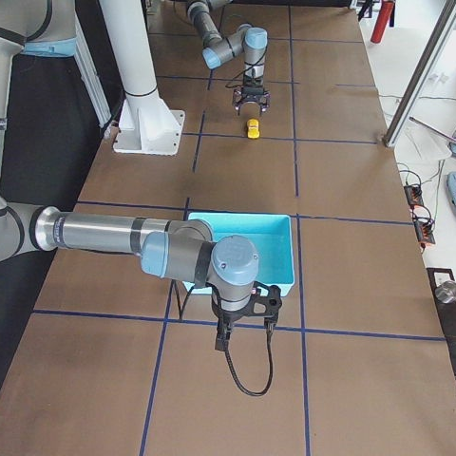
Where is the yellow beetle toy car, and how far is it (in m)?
(253, 123), 1.474 m
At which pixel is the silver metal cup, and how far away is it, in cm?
(446, 292), 108.3 cm
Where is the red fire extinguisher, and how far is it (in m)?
(377, 35), 2.090 m
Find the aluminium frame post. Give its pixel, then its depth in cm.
(451, 14), 101.7 cm
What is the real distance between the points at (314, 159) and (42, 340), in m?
1.124
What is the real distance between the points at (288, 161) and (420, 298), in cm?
67.2
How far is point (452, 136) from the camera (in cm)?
160.9
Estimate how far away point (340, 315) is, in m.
1.031
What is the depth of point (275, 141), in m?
1.462
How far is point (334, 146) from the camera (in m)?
1.449
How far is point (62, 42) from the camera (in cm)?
65.9
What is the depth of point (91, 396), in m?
0.910
